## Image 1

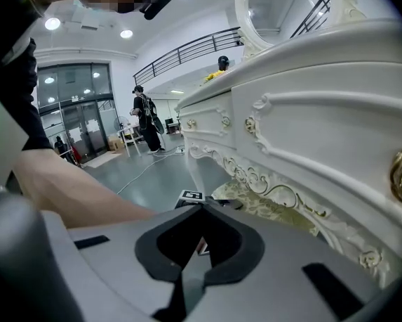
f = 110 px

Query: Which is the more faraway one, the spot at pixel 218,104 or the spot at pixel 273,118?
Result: The spot at pixel 218,104.
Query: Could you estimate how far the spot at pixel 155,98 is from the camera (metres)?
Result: 4.962 meters.
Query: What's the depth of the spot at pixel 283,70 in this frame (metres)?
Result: 0.068 meters.
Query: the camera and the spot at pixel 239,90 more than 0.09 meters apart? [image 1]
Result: Yes.
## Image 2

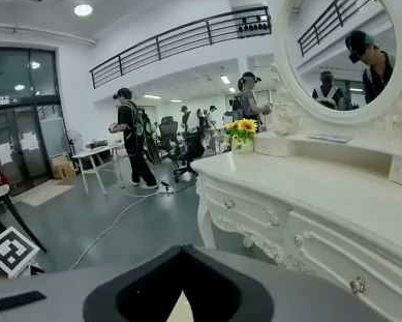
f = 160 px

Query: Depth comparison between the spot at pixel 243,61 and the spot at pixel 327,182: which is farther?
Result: The spot at pixel 243,61.
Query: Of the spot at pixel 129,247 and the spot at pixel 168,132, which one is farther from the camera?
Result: The spot at pixel 168,132.
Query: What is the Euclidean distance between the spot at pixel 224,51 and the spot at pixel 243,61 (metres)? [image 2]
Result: 0.526 meters.
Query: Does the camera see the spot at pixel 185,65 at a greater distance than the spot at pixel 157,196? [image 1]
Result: Yes.
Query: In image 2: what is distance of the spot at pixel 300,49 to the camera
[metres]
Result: 0.549 meters.
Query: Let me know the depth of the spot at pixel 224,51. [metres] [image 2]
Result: 3.425 meters.
